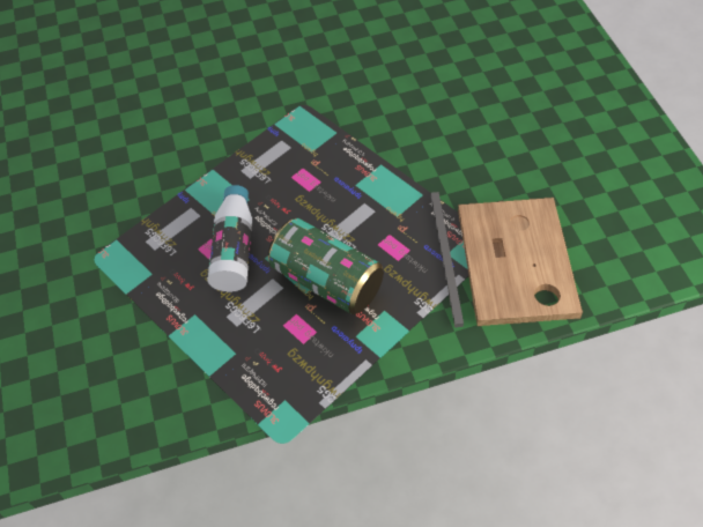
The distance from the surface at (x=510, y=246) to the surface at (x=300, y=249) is 25.1 centimeters.
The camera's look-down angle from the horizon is 56 degrees.
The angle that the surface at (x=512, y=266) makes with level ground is 0 degrees.
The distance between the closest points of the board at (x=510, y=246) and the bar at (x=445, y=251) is 1.6 centimeters.
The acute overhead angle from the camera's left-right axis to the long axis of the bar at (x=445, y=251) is 85 degrees.
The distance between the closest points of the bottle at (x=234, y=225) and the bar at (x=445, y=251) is 22.4 centimeters.
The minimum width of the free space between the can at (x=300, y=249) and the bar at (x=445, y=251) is 7.6 centimeters.
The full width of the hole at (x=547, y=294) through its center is 3.0 centimeters.
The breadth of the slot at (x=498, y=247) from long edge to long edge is 1.2 centimeters.
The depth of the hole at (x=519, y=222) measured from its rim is 0.3 centimeters.
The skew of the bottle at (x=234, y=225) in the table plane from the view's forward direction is 4 degrees.
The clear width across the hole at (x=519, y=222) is 2.4 centimeters.
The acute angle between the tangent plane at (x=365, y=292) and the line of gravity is 1 degree.
